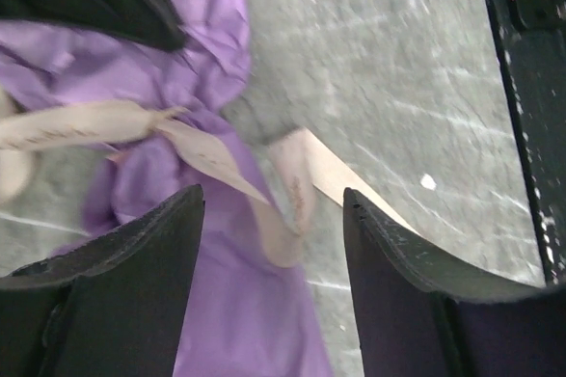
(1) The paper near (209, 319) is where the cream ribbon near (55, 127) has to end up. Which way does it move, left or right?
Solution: right
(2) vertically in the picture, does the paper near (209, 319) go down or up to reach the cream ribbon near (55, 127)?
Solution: up
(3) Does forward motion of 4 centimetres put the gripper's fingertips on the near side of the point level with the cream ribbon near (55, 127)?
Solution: yes
